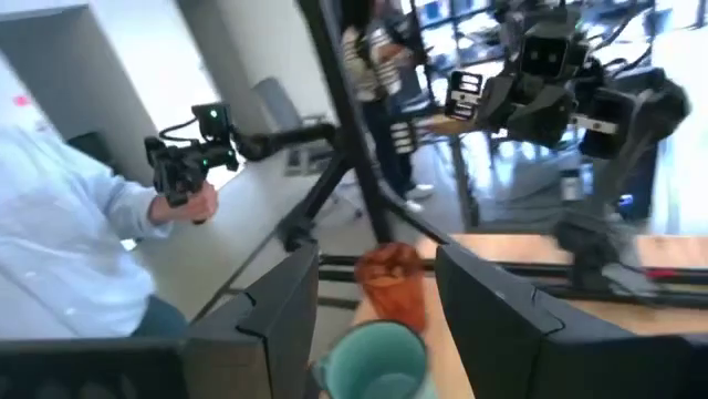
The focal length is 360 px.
With 4 inches more along my pointing direction, would I still be short of the teal mug located at (376, 357)? -> yep
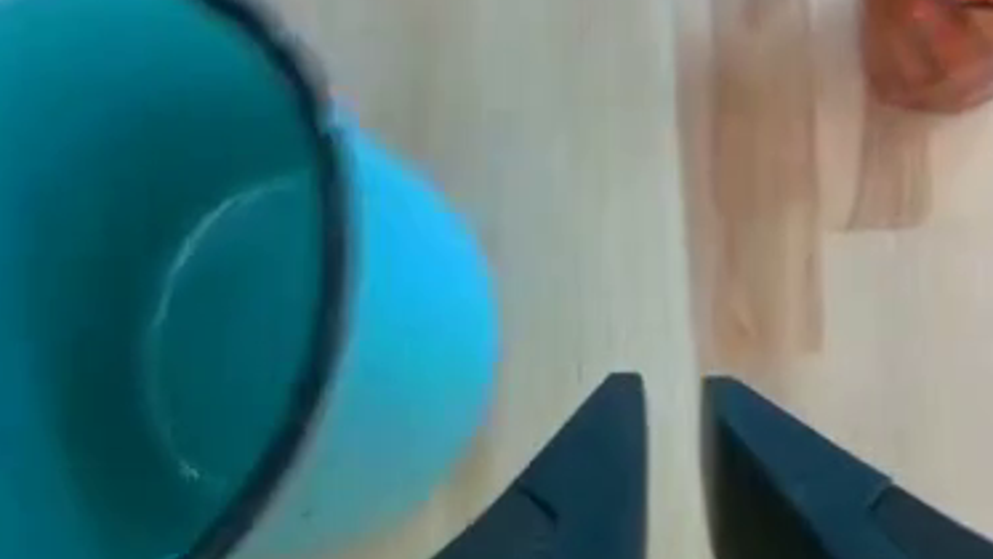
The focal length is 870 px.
With 1 inch more along my pointing direction, would I still be short of the teal mug located at (33, 294)? -> yep
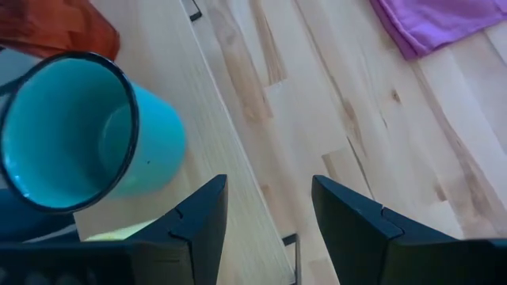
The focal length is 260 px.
With 2 inches more along my pointing direction, would I still be short of the teal mug located at (79, 135)? -> yep
